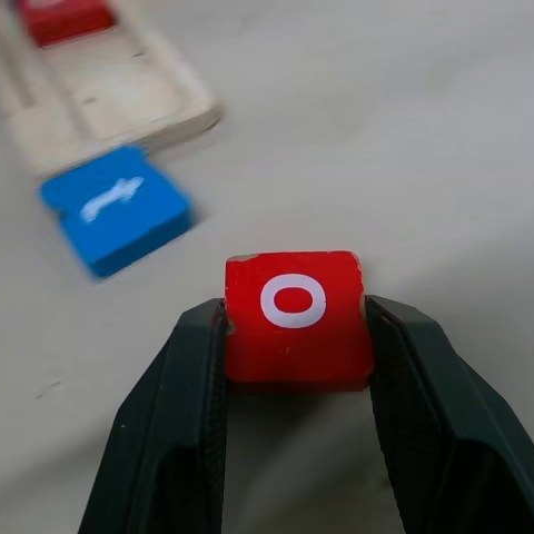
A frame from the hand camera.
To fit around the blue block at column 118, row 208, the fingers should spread three centimetres.
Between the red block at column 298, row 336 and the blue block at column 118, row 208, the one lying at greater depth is the blue block.
